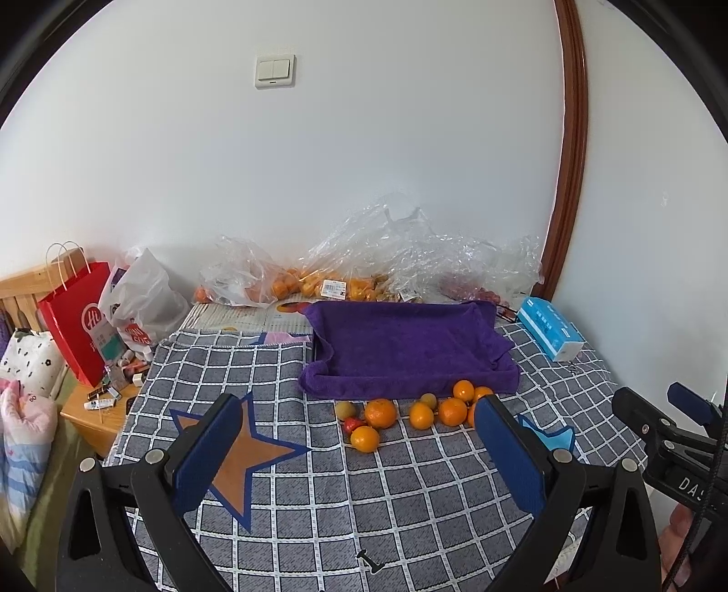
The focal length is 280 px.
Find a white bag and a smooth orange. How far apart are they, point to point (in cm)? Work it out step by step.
White bag: pixel (142, 307), depth ≈ 49.0 cm
Smooth orange: pixel (380, 412), depth ≈ 33.3 cm
Gap across the image ≈ 53.2 cm
Depth gap = 49.0 − 33.3 = 15.7 cm
Distance = √(gap across the image² + depth gap²) = √(53.2² + 15.7²) = 55.5 cm
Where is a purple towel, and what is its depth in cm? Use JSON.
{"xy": [375, 350], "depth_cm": 47.0}
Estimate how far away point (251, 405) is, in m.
0.349
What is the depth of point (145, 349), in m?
0.540
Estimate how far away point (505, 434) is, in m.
0.081
